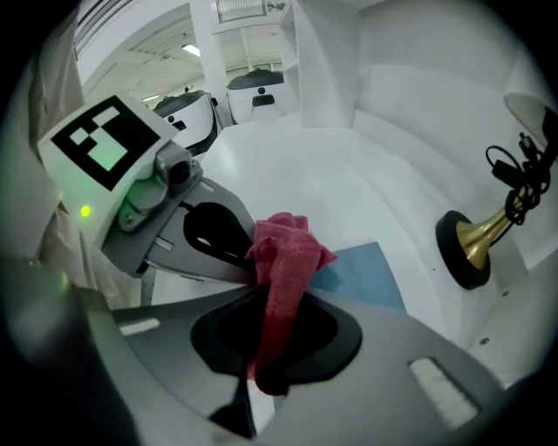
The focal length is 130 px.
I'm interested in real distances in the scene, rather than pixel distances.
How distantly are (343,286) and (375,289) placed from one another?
0.04 meters

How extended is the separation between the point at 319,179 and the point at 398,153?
0.28m

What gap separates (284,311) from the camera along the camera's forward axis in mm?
76

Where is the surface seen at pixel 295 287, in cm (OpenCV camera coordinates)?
(0.8, 4.5, 8.1)

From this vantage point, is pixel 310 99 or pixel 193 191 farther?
pixel 310 99

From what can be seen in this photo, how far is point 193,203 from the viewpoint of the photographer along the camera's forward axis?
0.10 m

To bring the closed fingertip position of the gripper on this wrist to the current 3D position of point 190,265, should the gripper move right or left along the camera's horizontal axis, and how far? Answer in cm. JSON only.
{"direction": "left", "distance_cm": 5.8}

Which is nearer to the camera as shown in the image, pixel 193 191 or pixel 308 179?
pixel 193 191

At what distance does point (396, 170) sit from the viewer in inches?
9.35

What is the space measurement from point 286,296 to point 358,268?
98mm

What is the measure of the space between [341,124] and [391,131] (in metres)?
0.21

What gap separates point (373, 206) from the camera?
0.19m

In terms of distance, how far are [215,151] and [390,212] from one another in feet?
1.64

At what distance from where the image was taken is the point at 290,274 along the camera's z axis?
0.08 metres

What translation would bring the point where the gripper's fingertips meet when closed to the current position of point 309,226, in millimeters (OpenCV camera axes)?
(44, -43, 73)

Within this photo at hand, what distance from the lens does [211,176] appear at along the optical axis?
0.29 meters

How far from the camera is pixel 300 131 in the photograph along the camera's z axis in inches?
16.67

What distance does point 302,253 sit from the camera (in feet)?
0.29

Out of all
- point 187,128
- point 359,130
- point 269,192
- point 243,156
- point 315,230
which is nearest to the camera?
point 315,230

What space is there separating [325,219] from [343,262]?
0.07m

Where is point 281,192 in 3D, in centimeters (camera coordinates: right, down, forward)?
(-0.2, -4.6, 22.7)

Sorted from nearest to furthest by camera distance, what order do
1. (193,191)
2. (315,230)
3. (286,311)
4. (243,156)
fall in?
(286,311) → (193,191) → (315,230) → (243,156)

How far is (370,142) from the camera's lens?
34.3 centimetres

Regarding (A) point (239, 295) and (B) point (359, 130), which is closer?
(A) point (239, 295)

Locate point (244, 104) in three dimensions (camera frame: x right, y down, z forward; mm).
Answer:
(-268, -821, 742)

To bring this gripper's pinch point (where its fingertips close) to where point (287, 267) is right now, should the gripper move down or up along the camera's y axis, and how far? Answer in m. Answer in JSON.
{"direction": "up", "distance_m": 0.021}

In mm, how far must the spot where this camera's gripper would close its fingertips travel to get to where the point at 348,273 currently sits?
82
